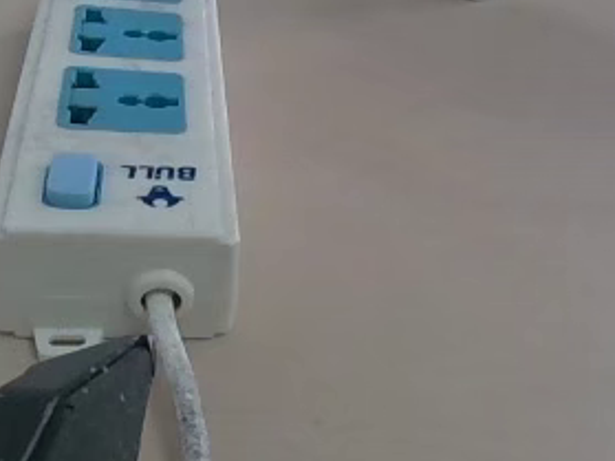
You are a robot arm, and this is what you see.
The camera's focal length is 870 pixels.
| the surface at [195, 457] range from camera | 17.9 centimeters |
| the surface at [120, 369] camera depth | 9.1 centimeters |
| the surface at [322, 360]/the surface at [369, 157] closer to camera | The surface at [322, 360] |
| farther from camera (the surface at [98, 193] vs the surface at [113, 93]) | The surface at [113, 93] |
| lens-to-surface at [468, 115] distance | 32.5 centimeters |
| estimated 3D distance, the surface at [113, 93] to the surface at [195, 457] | 10.0 centimeters |
